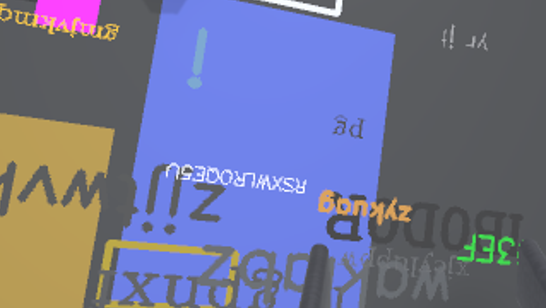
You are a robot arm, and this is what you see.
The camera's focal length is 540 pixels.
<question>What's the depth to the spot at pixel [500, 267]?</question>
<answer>Around 22.4cm</answer>
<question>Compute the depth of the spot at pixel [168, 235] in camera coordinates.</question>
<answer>Around 21.0cm</answer>
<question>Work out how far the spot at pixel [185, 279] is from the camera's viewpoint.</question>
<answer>Around 21.0cm</answer>
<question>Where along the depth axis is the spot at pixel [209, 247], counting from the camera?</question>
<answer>Around 21.1cm</answer>
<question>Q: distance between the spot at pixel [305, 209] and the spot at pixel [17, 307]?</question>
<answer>Around 10.3cm</answer>
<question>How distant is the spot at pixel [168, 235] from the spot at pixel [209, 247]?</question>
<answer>Around 1.5cm</answer>
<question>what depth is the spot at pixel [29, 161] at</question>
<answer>Around 20.6cm</answer>
